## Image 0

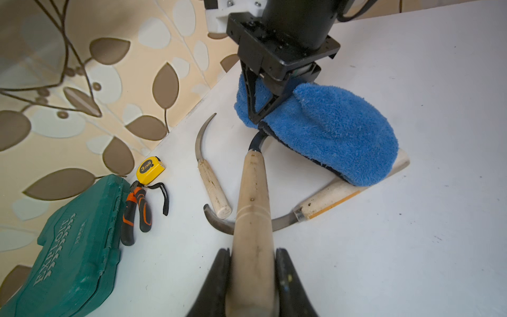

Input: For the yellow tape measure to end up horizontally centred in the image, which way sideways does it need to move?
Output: right
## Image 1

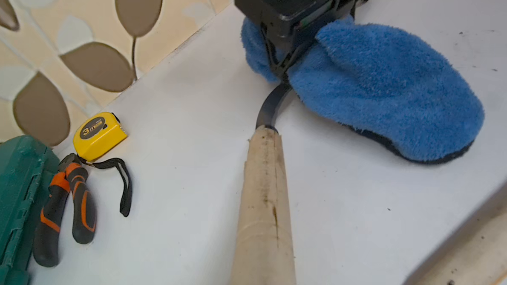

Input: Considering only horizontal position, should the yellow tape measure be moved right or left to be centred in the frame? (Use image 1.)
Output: right
